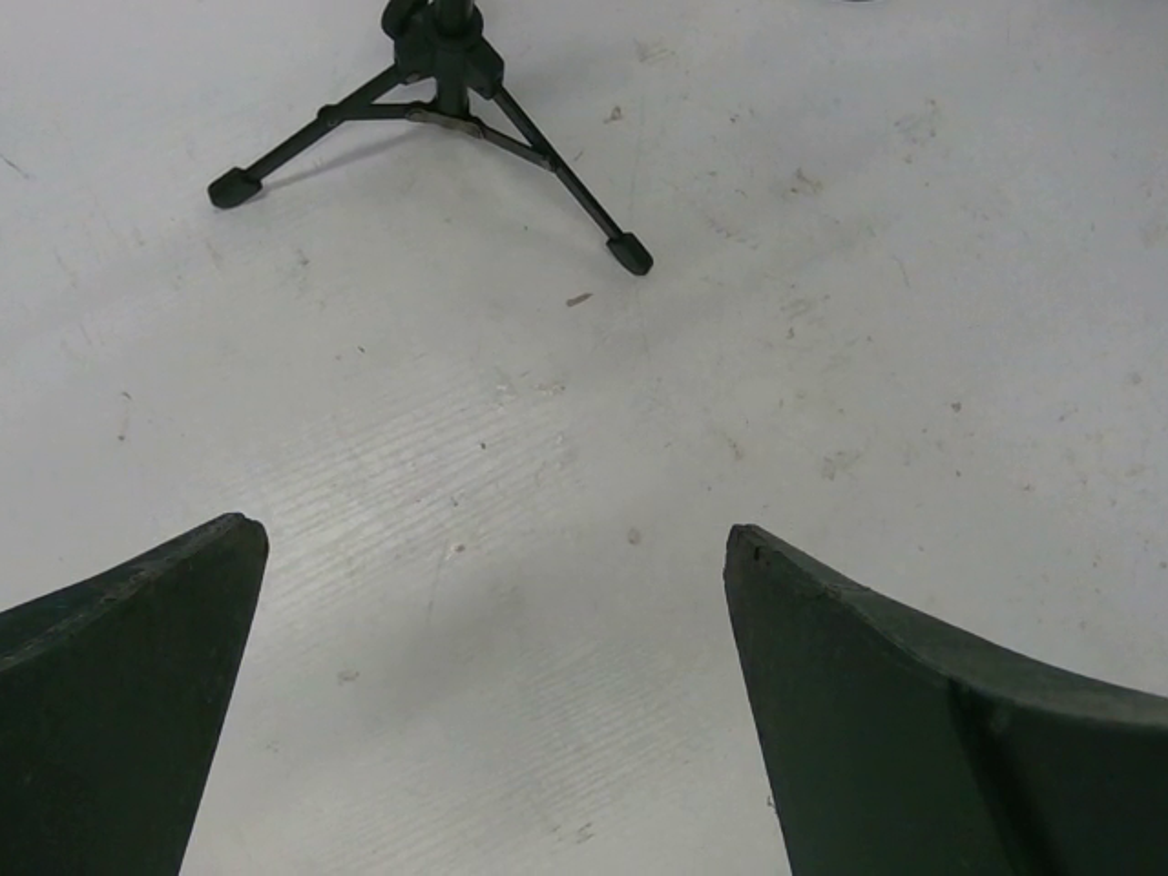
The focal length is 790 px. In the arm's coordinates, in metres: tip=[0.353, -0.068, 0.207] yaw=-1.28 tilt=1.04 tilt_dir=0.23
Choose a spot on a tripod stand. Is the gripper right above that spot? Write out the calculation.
Tripod stand: pixel (444, 53)
Where the gripper would land: (468, 552)
Gap right in the picture ≈ -0.013 m
Gap up in the picture ≈ 0.186 m
Picture right, in the arm's axes = (cos(yaw), sin(yaw)) = (cos(-1.28), sin(-1.28)) = (0.287, -0.958)
Picture up, in the arm's axes = (-sin(yaw), cos(yaw)) = (0.958, 0.287)
Move = gap right × picture right + gap up × picture up = -0.013 × (0.287, -0.958) + 0.186 × (0.958, 0.287) = (0.174, 0.066) m
Goal = tip + move = (0.353, -0.068) + (0.174, 0.066) = (0.527, -0.002) m
Length of the move = √(0.174² + 0.066²) = 0.186 m
Lined up (within 0.02 m)? 0.186 ≥ 0.02, so no
